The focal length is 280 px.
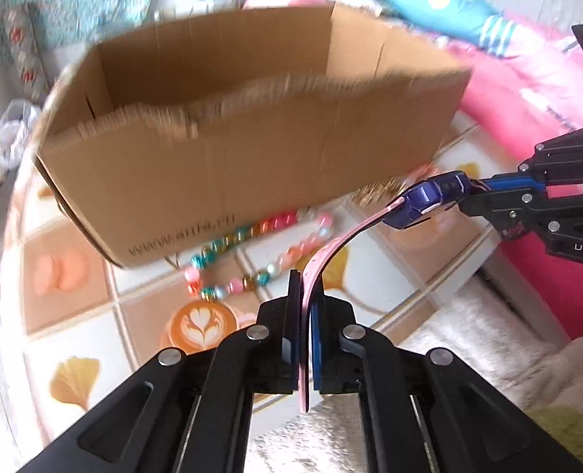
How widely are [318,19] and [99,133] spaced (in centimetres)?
32.6

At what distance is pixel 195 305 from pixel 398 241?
159mm

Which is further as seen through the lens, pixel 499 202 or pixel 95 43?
pixel 95 43

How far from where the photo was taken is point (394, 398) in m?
0.053

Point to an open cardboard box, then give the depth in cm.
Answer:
(234,156), 14.9 cm

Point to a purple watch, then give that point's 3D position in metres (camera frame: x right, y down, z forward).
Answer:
[427, 197], at (0.067, -0.018, 0.127)

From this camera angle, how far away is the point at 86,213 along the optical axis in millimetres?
132

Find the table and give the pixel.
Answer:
(75,329)

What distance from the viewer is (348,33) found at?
0.890 feet

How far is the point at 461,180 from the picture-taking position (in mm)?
132

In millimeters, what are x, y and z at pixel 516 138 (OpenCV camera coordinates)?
(318, -131, 284)

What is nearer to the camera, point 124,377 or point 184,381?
point 184,381

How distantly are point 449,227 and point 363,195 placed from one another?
3.33 inches

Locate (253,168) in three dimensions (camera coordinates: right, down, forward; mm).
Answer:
(-23, -40, 163)

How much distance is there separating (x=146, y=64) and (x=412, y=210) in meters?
0.335

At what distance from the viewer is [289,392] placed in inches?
2.88

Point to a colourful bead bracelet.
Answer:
[257, 252]

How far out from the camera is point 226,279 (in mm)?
190

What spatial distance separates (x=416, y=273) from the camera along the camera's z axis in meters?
0.197

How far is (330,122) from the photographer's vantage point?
0.514 ft
